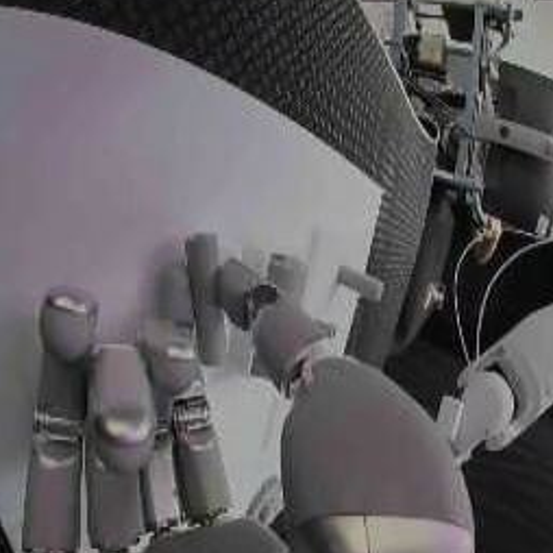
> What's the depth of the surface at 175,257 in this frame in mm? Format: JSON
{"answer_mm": 132}
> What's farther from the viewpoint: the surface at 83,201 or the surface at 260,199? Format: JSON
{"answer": "surface at 260,199"}
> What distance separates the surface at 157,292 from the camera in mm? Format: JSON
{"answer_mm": 129}
